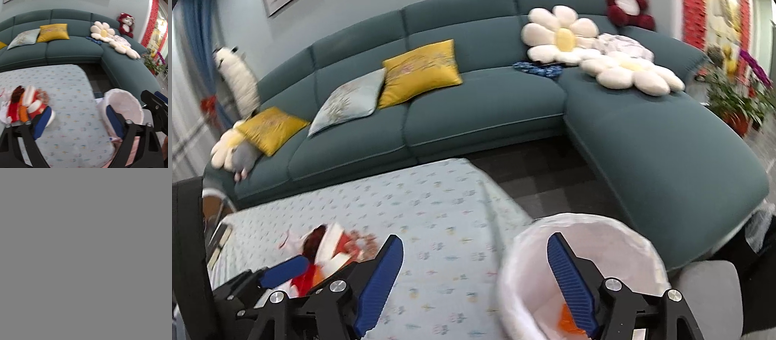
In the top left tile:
distance from camera to point <103, 57>? Give it in m. Format: JSON
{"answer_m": 0.941}
What is the depth value of point <139, 66>? Give it in m. Format: JSON
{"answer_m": 0.794}
Depth reading at point <140, 102>? Give it in m. Format: JSON
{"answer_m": 0.532}
